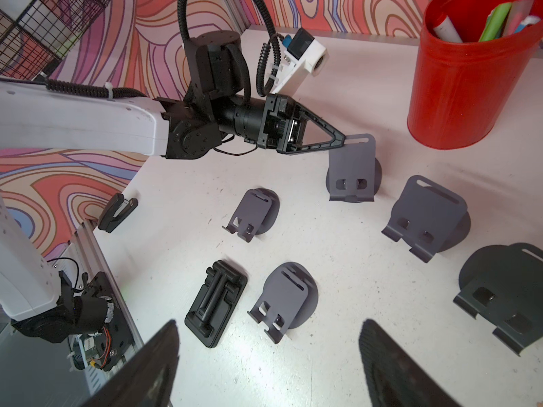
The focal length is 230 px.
> How far is the spot at pixel 61,34 from me, looking through this camera? I need it in cm. Roughly is fine. Leave out the unit.
39
> How far is the spot at pixel 40,56 from me, looking through this camera? I need it in cm. Roughly is fine. Leave out the unit.
42
> How far is the spot at pixel 500,238 from me, looking through this camera? I need it in cm. Roughly is fine. Leave out the unit.
27
> How far is the spot at pixel 181,185 from me, looking through this camera? I need it in cm. Roughly is fine. Leave out the unit.
55
> How far is the spot at pixel 262,108 from me, looking through this camera? I need it in cm. Roughly is fine. Leave out the unit.
32
> How far is the spot at pixel 143,197 from me, looking through this camera? I need it in cm. Roughly is fine. Leave out the unit.
59
> Checking: how far is the spot at pixel 492,193 from my camera right now? I need it in cm. Roughly is fine. Leave out the unit.
29
> From the spot at pixel 500,238, how far is the spot at pixel 143,197? I need it in cm. Roughly is fine. Leave out the unit.
68
